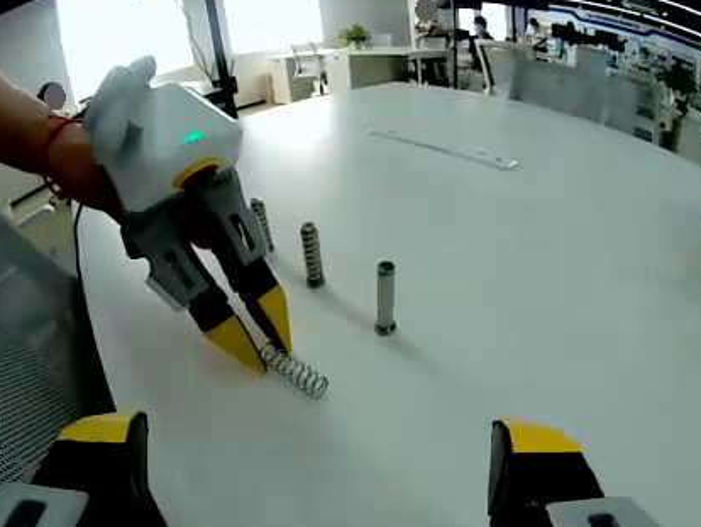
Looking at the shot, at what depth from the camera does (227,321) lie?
212 millimetres

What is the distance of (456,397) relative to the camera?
0.714ft

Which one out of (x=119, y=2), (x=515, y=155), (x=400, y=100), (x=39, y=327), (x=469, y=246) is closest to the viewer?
(x=39, y=327)

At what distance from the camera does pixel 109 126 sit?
128 mm

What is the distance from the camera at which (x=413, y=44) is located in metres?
3.921

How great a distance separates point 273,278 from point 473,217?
26.1 cm

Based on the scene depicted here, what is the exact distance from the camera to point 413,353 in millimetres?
250

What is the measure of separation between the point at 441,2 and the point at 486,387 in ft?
14.343

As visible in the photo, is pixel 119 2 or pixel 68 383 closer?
pixel 68 383

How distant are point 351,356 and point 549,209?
1.088 ft

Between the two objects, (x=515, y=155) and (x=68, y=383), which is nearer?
(x=68, y=383)

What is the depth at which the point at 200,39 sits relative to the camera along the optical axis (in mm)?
3526

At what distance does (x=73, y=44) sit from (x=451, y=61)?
4.319m

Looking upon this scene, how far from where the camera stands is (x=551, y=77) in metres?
0.901

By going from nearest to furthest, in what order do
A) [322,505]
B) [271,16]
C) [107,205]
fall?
[322,505], [107,205], [271,16]

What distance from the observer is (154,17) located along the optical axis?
3.032m

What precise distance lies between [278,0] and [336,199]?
5061 mm

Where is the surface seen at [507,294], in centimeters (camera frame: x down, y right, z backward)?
(2.7, 13.7, -29.3)

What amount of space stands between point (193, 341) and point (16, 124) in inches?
9.11

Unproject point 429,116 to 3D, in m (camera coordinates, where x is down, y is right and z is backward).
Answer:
(-0.348, 0.195, -0.796)

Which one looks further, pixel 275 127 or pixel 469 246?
pixel 275 127

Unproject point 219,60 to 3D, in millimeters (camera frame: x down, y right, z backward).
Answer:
(-645, -399, -949)

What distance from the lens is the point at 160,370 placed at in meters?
0.239
